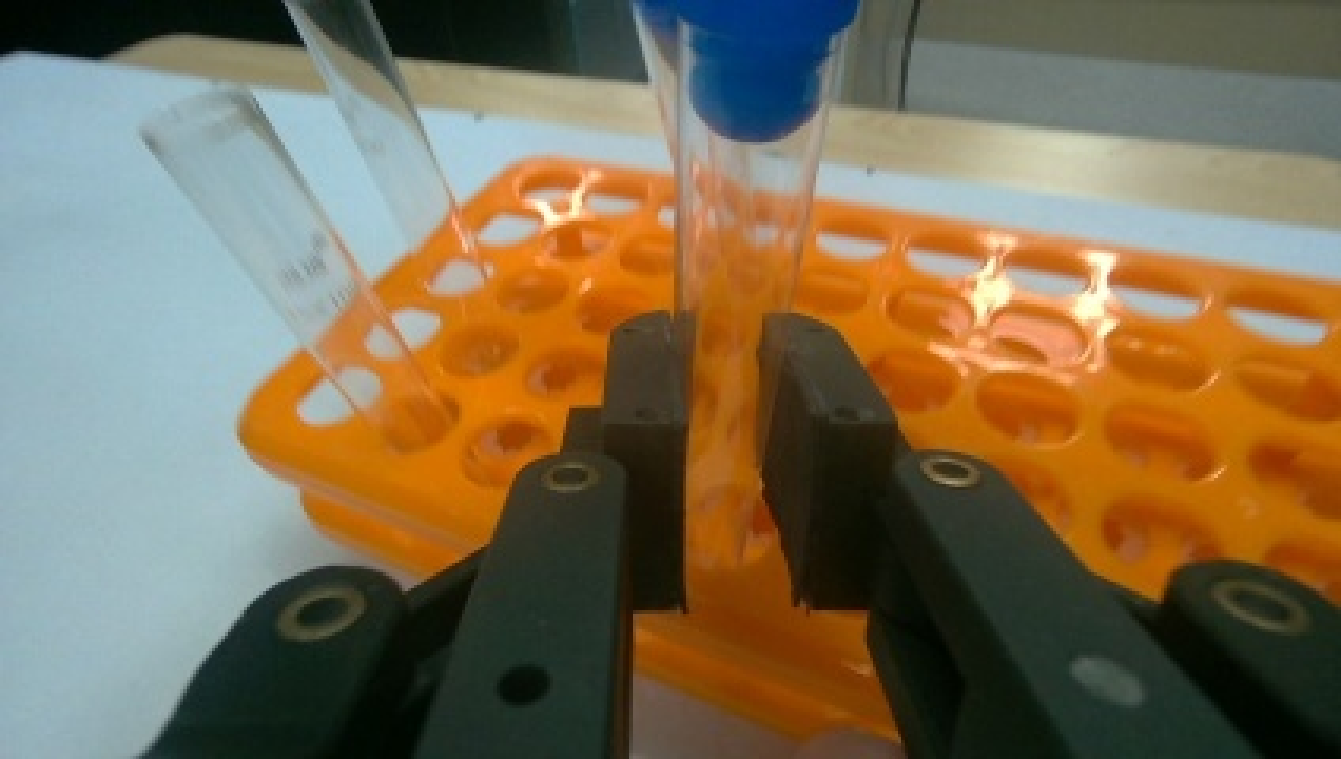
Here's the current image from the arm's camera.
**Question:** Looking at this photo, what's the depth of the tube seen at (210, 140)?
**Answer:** about 9.2 centimeters

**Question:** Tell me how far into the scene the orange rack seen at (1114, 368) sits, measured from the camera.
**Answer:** about 14.0 centimeters

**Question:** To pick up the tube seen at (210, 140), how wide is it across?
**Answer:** about 1.5 centimeters

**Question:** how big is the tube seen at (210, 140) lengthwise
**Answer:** about 7.1 centimeters

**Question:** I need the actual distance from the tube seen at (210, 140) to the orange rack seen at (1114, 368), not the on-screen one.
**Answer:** about 16.3 centimeters

